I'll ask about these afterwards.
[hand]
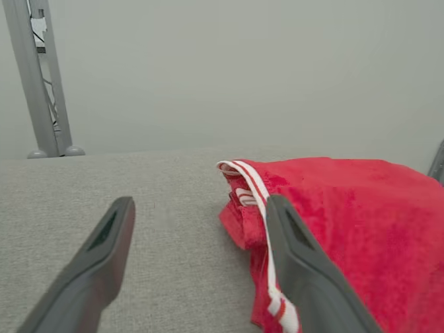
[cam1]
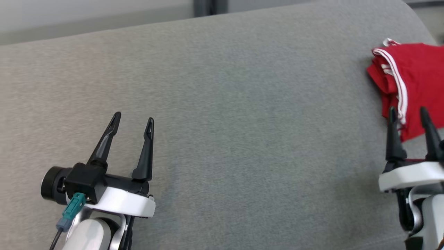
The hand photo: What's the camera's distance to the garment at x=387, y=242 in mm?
209mm
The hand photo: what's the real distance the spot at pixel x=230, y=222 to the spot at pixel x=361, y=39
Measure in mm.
614mm
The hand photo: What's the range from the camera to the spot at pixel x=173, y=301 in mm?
210mm
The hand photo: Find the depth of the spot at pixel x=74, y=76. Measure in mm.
607mm
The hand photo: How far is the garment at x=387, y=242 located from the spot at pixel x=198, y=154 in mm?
252mm
